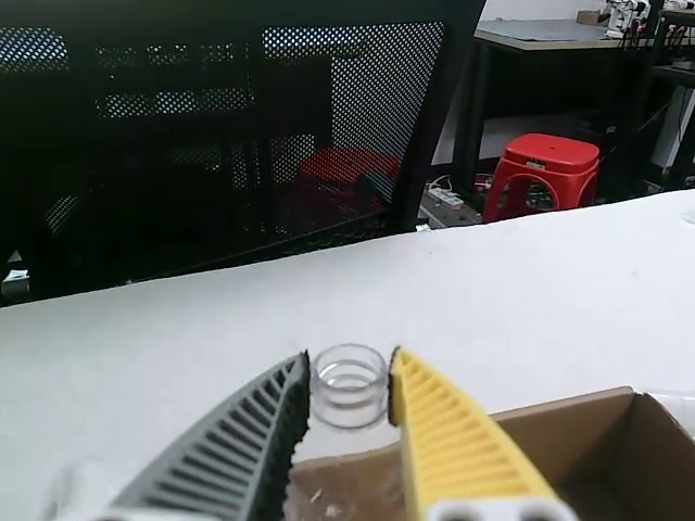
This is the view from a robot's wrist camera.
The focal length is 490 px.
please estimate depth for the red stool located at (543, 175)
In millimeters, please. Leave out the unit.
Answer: 1532
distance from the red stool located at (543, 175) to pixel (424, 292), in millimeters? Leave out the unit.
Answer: 1336
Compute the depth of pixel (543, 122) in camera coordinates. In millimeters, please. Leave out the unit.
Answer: 2288
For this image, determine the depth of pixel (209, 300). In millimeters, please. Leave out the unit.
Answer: 344
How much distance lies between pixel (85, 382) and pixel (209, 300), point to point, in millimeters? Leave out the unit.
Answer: 93
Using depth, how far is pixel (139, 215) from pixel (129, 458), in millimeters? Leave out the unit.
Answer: 290
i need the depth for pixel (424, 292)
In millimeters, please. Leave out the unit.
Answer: 353
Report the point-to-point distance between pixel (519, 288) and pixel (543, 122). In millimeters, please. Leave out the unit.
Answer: 2187
